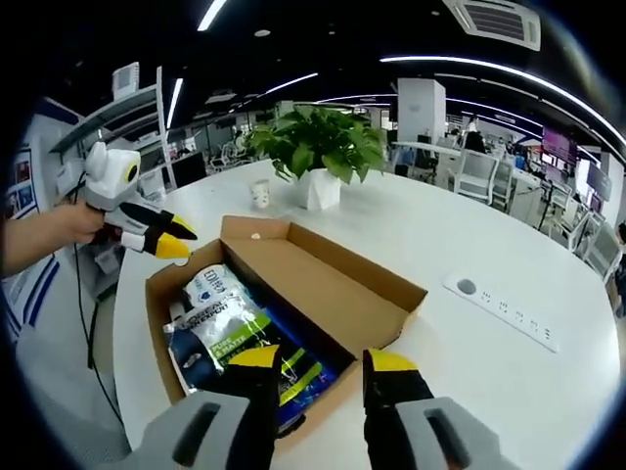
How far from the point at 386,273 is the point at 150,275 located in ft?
1.738

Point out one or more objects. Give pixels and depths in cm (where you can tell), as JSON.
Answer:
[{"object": "potted plant", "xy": [323, 157], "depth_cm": 44.2}, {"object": "green-and-blue bag", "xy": [245, 333], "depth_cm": 19.3}, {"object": "white table", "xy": [489, 362]}]

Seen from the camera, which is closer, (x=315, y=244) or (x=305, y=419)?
(x=305, y=419)

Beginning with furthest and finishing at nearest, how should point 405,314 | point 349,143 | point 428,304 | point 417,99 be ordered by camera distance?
point 417,99
point 349,143
point 428,304
point 405,314

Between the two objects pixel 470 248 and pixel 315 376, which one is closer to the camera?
pixel 315 376

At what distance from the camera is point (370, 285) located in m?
0.307

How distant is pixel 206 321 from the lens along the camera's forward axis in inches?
7.83

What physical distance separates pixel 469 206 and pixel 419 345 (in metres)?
0.649

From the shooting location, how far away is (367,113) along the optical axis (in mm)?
4916

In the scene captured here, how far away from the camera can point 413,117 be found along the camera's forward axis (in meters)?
3.760

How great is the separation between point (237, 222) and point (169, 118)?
261.96 inches

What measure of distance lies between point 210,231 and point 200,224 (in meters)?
0.091

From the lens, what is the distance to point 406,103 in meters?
3.662

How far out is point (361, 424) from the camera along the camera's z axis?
0.527ft

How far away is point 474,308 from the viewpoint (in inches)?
10.45

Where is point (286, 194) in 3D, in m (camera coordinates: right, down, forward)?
(-0.130, -0.217, 0.737)

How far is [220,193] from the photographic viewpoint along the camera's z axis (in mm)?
857

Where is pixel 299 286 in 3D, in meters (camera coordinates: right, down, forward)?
(-0.026, 0.041, 0.248)
